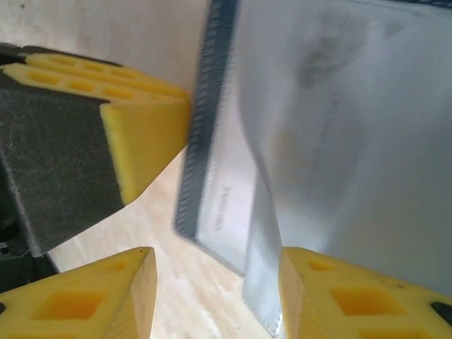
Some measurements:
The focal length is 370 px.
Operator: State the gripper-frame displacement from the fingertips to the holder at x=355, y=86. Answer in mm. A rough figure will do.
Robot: right: 35 millimetres, up: 41 millimetres, forward: 19 millimetres
